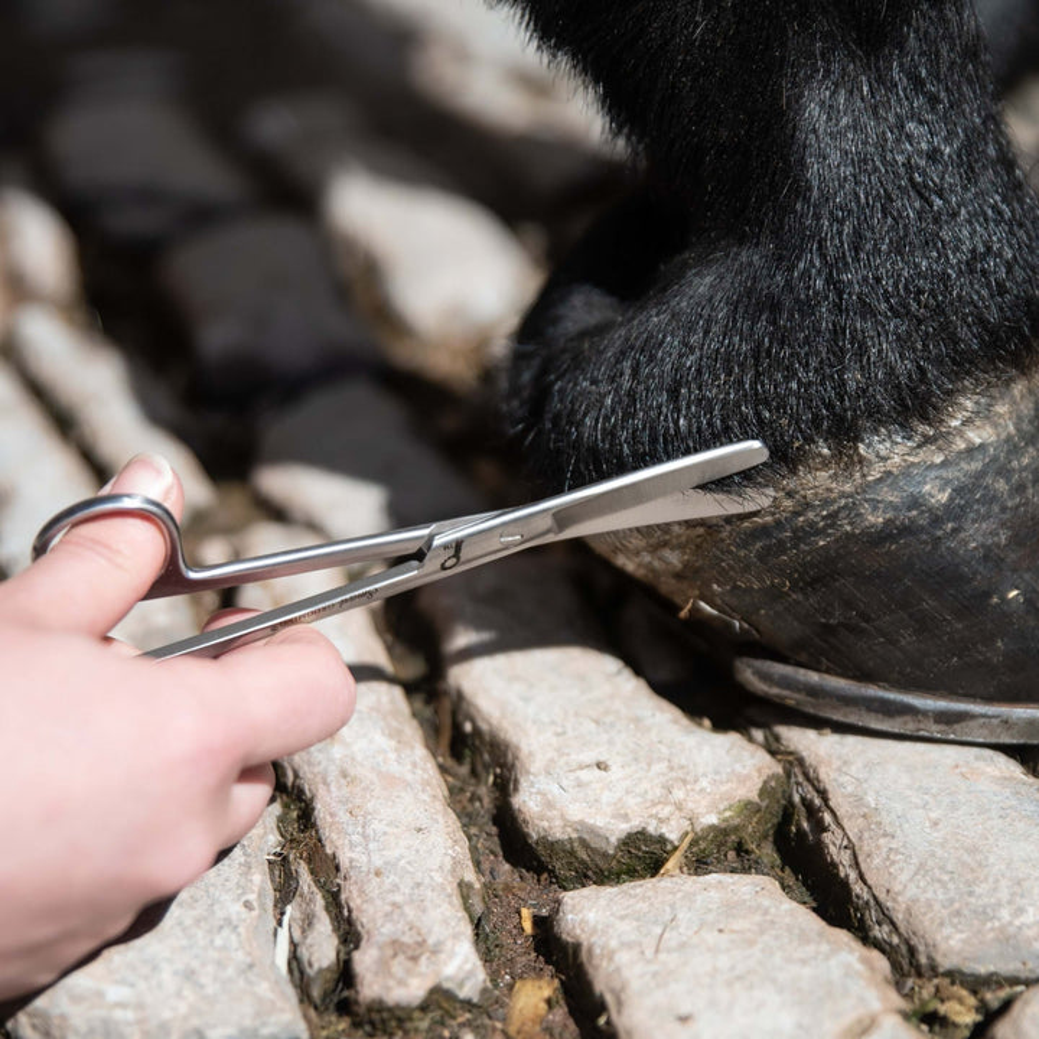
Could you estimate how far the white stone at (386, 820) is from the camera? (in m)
approximately 0.391 meters

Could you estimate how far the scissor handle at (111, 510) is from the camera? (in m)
approximately 0.368 meters

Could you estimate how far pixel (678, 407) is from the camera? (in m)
approximately 0.388 meters

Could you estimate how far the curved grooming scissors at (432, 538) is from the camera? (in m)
approximately 0.388 meters

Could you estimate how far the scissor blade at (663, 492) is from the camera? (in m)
approximately 0.387 meters

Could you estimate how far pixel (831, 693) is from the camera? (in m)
approximately 0.404 meters

